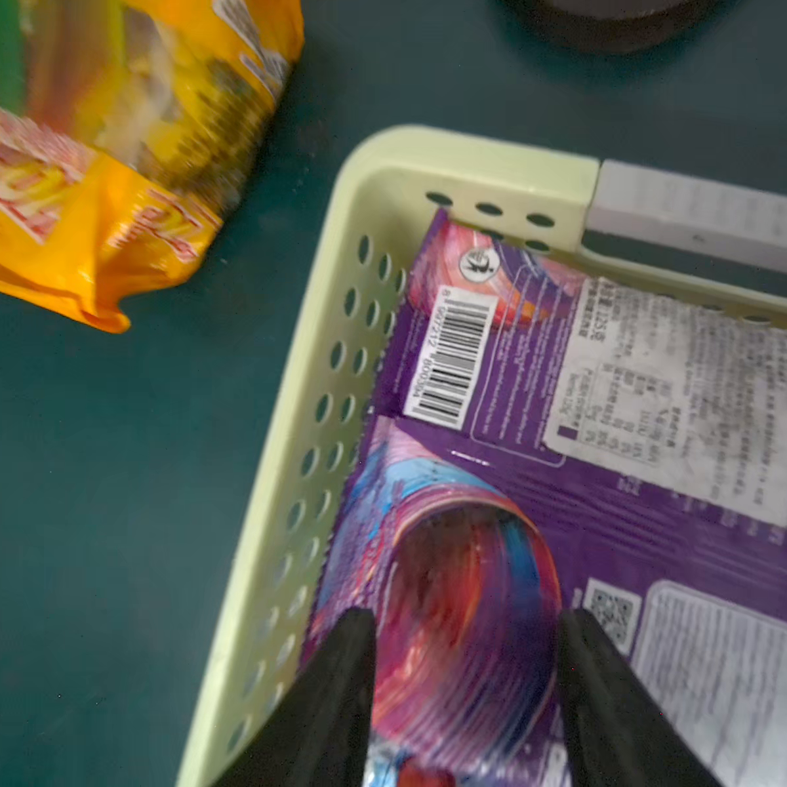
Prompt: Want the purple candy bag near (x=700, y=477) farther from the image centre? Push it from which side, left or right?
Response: left

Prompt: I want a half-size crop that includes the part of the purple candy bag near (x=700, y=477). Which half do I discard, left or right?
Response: left

